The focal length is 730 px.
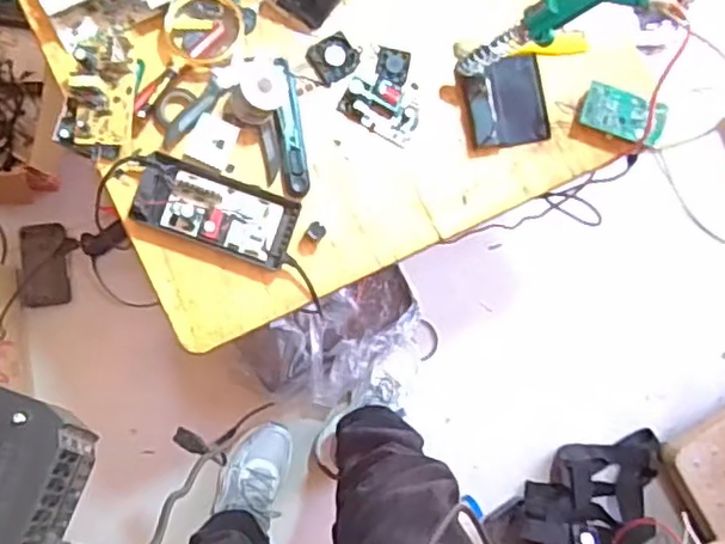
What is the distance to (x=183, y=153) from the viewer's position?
819 millimetres

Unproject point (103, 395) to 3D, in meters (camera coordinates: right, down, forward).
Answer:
(-0.475, 0.226, 1.303)

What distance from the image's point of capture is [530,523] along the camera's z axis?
136.6cm

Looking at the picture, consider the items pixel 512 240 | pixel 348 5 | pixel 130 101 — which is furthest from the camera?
pixel 512 240

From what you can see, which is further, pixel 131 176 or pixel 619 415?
pixel 619 415

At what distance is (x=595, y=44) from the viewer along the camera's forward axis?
0.909 meters

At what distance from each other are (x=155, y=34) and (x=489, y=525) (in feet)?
3.403

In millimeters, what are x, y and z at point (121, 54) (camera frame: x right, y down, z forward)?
(-262, -236, 774)

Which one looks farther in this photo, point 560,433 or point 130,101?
point 560,433

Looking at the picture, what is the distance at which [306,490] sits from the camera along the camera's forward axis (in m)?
1.373

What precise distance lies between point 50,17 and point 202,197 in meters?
0.260

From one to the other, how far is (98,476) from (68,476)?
3.228 ft

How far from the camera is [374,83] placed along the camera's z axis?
848 millimetres

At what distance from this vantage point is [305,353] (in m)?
1.263

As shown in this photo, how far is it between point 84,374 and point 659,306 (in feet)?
3.645

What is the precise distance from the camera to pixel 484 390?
140.2 centimetres

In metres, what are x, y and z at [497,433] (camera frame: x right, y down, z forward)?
(0.252, 0.304, 1.395)

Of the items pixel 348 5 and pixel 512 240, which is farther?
pixel 512 240

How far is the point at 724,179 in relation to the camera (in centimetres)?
148.4

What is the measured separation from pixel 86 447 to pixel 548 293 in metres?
1.124

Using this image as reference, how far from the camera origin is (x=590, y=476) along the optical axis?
1.401 metres

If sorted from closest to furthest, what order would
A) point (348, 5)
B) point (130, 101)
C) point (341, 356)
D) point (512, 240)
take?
point (130, 101) < point (348, 5) < point (341, 356) < point (512, 240)

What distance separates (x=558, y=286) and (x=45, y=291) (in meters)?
0.961
